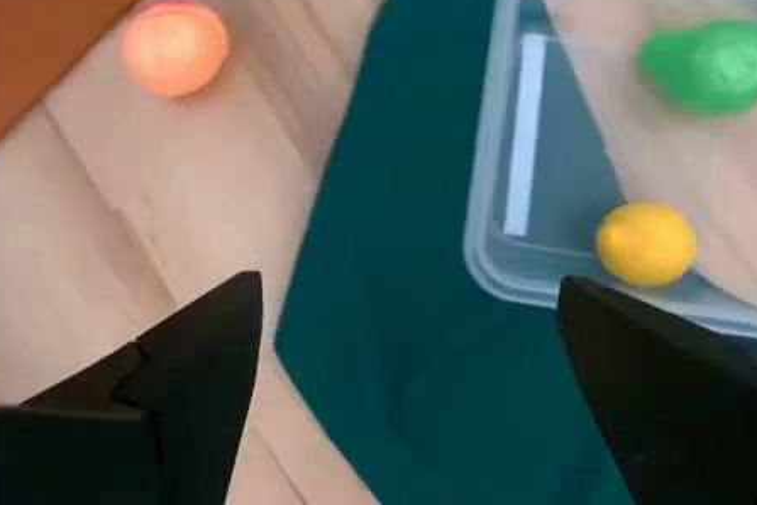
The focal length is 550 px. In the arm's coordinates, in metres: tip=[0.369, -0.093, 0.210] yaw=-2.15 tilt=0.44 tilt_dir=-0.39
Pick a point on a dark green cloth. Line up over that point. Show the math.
Dark green cloth: at (408, 285)
Spot straight below the gripper: (406, 264)
Offset right in the picture ≈ 0.001 m
Offset up in the picture ≈ -0.012 m
Picture right, in the arm's axes = (cos(yaw), sin(yaw)) = (cos(-2.15), sin(-2.15)) = (-0.547, -0.837)
Picture up, in the arm's axes = (-sin(yaw), cos(yaw)) = (0.837, -0.547)
Move = offset right · picture right + offset up · picture up = 0.001 · (-0.547, -0.837) + (-0.012) · (0.837, -0.547) = (-0.011, 0.006) m
Goal = tip + move = (0.369, -0.093) + (-0.011, 0.006) = (0.358, -0.087) m
Length of the move = √((-0.011)² + 0.006²) = 0.013 m
Lined up before moving (within 0.02 m)? 0.013 < 0.02, so yes
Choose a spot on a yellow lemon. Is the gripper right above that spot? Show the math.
Yellow lemon: at (646, 243)
Spot straight below the gripper: (406, 264)
Offset right in the picture ≈ 0.117 m
Offset up in the picture ≈ 0.012 m
Picture right, in the arm's axes = (cos(yaw), sin(yaw)) = (cos(-2.15), sin(-2.15)) = (-0.547, -0.837)
Picture up, in the arm's axes = (-sin(yaw), cos(yaw)) = (0.837, -0.547)
Move = offset right · picture right + offset up · picture up = 0.117 · (-0.547, -0.837) + 0.012 · (0.837, -0.547) = (-0.054, -0.104) m
Goal = tip + move = (0.369, -0.093) + (-0.054, -0.104) = (0.315, -0.197) m
Length of the move = √((-0.054)² + (-0.104)²) = 0.117 m
Lined up (within 0.02 m)? 0.117 ≥ 0.02, so no
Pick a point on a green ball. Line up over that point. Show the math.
Green ball: at (710, 65)
Spot straight below the gripper: (406, 264)
Offset right in the picture ≈ 0.149 m
Offset up in the picture ≈ 0.097 m
Picture right, in the arm's axes = (cos(yaw), sin(yaw)) = (cos(-2.15), sin(-2.15)) = (-0.547, -0.837)
Picture up, in the arm's axes = (-sin(yaw), cos(yaw)) = (0.837, -0.547)
Move = offset right · picture right + offset up · picture up = 0.149 · (-0.547, -0.837) + 0.097 · (0.837, -0.547) = (0.000, -0.178) m
Goal = tip + move = (0.369, -0.093) + (0.000, -0.178) = (0.369, -0.271) m
Length of the move = √(0.000² + (-0.178)²) = 0.178 m
Lined up before moving (within 0.02 m)? 0.178 ≥ 0.02, so no
